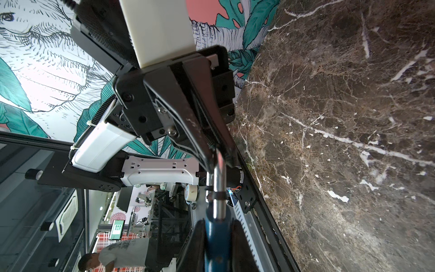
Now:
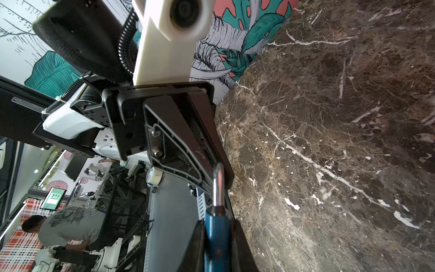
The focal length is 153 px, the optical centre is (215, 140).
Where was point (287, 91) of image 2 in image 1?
[300, 71]
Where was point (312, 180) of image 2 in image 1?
[356, 163]
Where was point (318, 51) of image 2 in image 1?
[326, 16]
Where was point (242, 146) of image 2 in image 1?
[266, 144]
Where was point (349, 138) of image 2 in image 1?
[393, 101]
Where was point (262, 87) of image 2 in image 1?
[273, 77]
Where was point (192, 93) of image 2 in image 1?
moved
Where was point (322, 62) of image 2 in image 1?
[333, 26]
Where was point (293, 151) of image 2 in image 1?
[325, 135]
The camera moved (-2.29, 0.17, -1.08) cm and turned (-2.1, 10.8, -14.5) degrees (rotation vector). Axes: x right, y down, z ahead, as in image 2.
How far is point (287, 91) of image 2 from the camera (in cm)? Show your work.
Match in image 1: (300, 71)
Lens distortion: small
Corrected for the turn = (300, 71) rotated by (2.1, -10.8, 14.5) degrees = (280, 89)
Shift in x = 280 − 287 = -7 px, too small to triangulate
Depth by eye ≈ 39.6 cm
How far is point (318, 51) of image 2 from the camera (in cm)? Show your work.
Match in image 1: (326, 16)
Lens distortion: small, but non-square pixels can throw off triangulation
Depth by eye ≈ 36.8 cm
